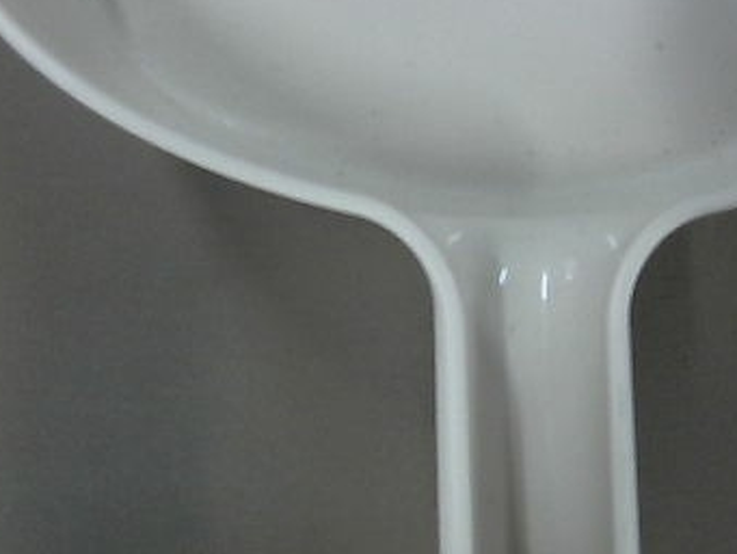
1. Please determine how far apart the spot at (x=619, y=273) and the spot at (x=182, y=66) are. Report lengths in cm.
11.1 centimeters
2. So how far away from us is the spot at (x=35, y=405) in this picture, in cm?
22.6 centimeters
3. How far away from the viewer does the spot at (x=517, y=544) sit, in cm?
14.9 centimeters
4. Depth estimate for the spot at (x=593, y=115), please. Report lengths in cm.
21.9 centimeters
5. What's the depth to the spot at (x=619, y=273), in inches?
6.0 inches
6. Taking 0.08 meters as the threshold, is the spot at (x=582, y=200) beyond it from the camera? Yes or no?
yes
